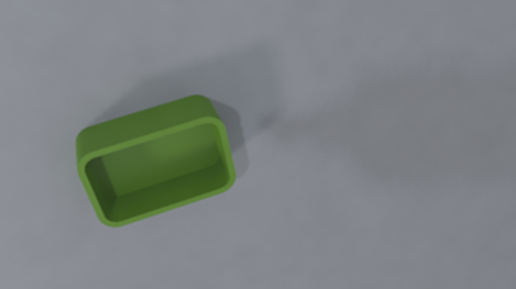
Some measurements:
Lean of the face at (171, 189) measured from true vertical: 0°
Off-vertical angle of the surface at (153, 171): 90°
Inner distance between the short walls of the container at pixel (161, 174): 97 mm
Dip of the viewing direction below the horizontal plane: 54°
